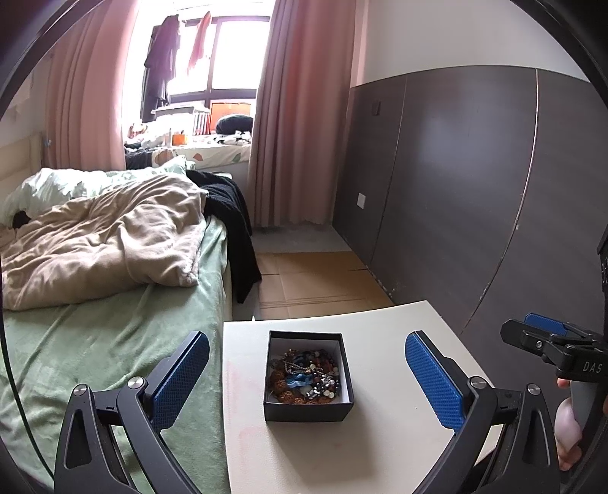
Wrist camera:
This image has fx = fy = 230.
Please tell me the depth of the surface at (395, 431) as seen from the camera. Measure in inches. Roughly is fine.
9 in
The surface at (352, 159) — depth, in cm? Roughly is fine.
148 cm
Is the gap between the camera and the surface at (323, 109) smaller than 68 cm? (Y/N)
N
